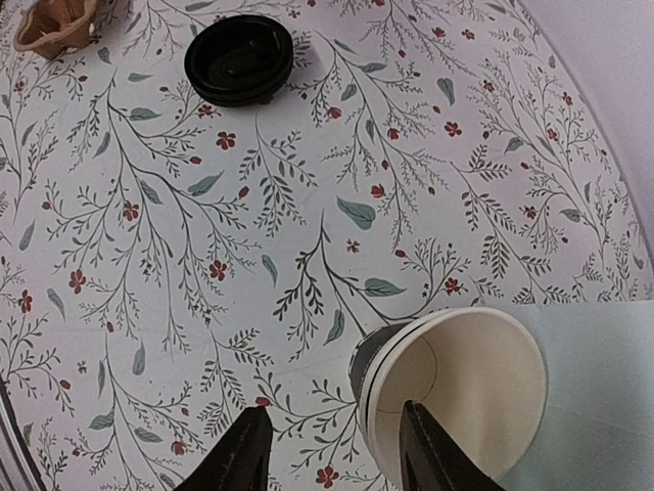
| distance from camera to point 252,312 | 0.25 m. |
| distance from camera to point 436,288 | 0.27 m. |
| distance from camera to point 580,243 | 0.29 m. |
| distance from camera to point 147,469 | 0.21 m. |
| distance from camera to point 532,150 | 0.31 m. |
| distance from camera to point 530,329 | 0.18 m. |
